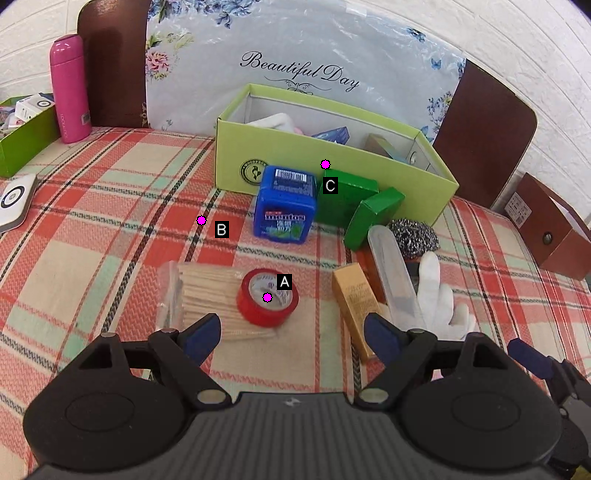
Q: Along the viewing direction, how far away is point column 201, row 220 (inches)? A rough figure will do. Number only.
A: 11
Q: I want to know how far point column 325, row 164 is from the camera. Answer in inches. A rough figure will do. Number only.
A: 11
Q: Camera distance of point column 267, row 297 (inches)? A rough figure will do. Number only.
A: 8
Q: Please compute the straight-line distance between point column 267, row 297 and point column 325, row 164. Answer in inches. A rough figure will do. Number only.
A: 6
